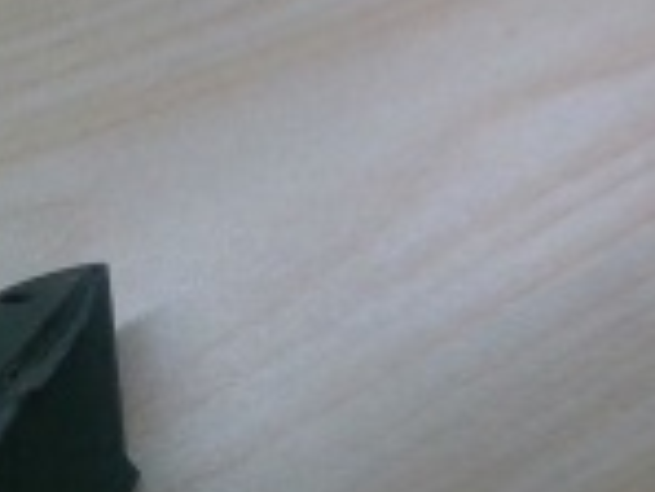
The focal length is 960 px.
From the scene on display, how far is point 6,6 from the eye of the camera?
12.4 centimetres

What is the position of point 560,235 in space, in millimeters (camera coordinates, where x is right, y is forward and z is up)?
(29, 118, 1)

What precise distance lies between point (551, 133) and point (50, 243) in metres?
0.064

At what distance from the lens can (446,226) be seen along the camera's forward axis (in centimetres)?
11.8

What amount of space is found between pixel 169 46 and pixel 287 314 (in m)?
0.038

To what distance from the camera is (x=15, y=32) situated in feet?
0.404

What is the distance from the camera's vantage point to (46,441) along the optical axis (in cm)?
7.4

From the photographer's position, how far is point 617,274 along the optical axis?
11.7 centimetres

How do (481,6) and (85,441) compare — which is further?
(481,6)

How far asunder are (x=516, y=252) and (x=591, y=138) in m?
0.019

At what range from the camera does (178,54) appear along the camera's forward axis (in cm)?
12.3

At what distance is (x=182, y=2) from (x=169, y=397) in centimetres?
5.2

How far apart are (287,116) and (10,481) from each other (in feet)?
0.212

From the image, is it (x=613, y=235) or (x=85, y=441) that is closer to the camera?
(x=85, y=441)

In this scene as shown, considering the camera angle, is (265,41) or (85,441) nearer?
(85,441)

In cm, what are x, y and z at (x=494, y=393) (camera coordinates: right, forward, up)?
(2.0, 11.2, -1.7)

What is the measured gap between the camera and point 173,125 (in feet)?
0.395

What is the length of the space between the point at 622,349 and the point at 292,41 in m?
0.057

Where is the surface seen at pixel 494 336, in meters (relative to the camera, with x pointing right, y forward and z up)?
(0.020, 0.114, -0.011)

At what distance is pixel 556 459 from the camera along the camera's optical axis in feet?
0.360

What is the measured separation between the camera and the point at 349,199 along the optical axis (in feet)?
0.388
